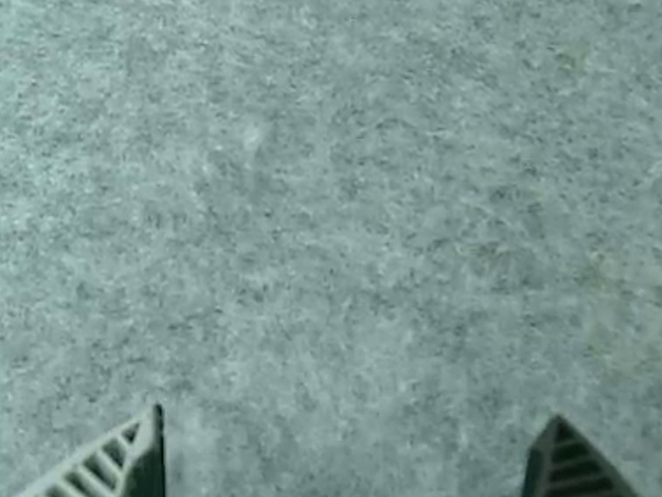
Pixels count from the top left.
- need distance the surface at (452,71) to the surface at (239,417)
I need it in cm. Answer in a sentence.
- I get 11.4 centimeters.
- need distance the surface at (6,71) to the surface at (353,187)
I need it in cm. Answer in a sentence.
- I get 9.3 centimeters.
- need distance the surface at (72,443) to the surface at (148,153)
I need it in cm. Answer in a sentence.
- I get 7.3 centimeters.
- Depth reading at the surface at (148,153) in cm? Answer in a sentence.
- It's 19.5 centimeters away.
